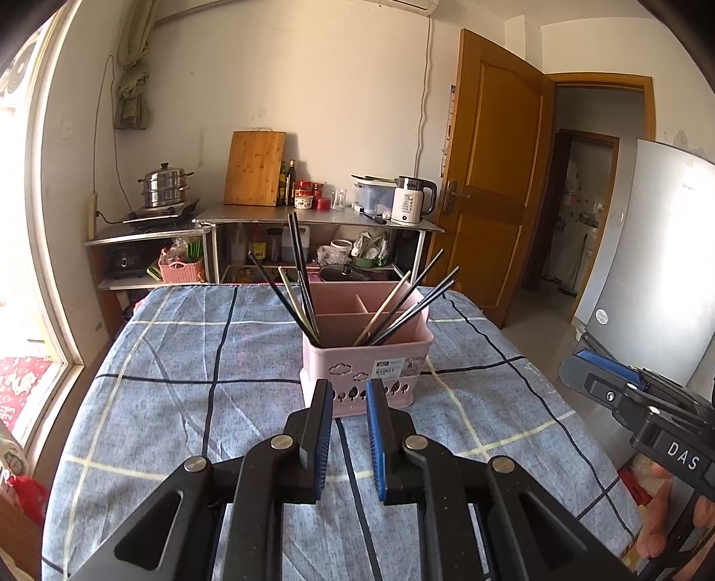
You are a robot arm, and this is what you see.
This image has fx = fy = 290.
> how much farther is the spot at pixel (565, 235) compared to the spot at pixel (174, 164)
approx. 5.2 ft
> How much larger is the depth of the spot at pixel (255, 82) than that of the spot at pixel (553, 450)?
approx. 3.1 ft
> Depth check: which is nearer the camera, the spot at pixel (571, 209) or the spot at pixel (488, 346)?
the spot at pixel (488, 346)
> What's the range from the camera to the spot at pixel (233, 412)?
approx. 1.0 ft
